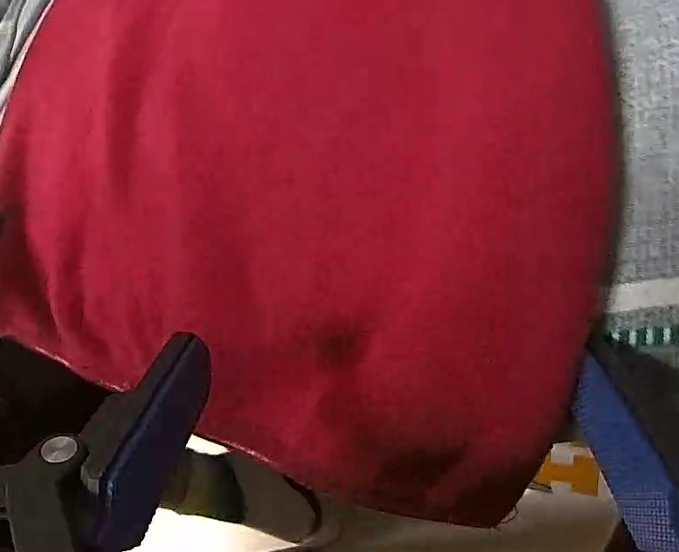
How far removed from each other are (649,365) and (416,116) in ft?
0.252

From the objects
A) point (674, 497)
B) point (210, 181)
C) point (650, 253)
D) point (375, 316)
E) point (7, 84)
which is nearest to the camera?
point (674, 497)

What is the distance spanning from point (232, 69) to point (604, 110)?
0.112 meters

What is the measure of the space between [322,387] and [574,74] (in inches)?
3.64

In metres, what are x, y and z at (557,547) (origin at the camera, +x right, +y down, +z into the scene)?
(0.180, 0.244, 0.394)

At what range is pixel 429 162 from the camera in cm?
11.7

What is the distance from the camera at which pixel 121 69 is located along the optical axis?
0.625 feet

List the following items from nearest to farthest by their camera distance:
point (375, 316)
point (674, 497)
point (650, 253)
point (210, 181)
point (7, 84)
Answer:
1. point (674, 497)
2. point (650, 253)
3. point (375, 316)
4. point (210, 181)
5. point (7, 84)

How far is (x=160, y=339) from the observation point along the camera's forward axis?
165mm

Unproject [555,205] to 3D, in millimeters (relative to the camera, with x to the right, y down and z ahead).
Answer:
(43, -13, 99)

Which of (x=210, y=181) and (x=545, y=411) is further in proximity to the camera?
(x=210, y=181)

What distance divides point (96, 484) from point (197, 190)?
0.106 m

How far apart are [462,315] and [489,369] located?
1.3cm

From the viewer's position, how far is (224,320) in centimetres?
14.7

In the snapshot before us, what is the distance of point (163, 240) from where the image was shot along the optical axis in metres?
0.165

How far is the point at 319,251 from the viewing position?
134 mm

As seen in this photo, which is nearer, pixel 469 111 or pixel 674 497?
pixel 674 497

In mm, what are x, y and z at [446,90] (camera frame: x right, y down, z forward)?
(25, -42, 115)

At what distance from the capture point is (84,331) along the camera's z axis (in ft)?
0.639

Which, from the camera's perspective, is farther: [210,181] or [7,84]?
[7,84]

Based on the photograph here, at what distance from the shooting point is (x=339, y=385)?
0.127 m

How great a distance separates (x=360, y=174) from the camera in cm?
13.0
